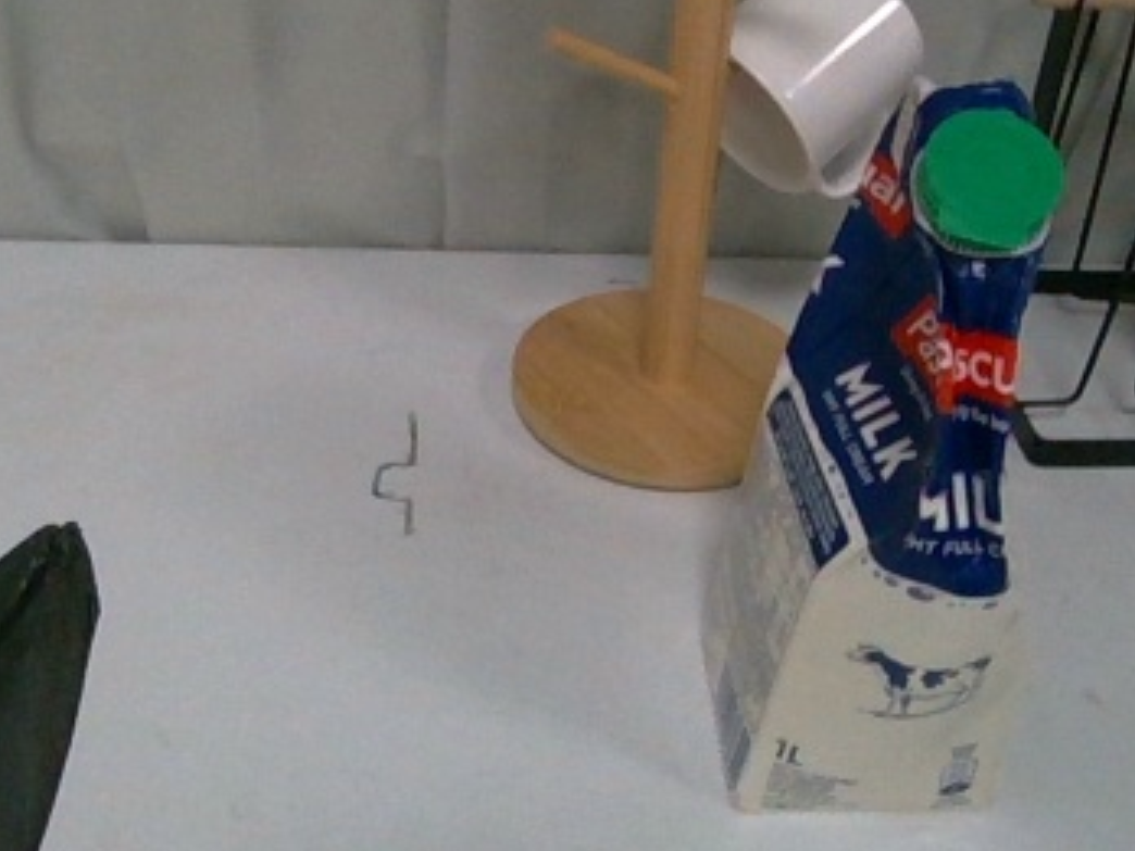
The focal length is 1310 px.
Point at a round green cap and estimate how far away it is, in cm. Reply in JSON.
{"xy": [986, 164], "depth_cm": 28.2}
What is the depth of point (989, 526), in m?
0.296
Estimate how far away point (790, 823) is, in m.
0.373
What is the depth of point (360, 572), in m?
0.456
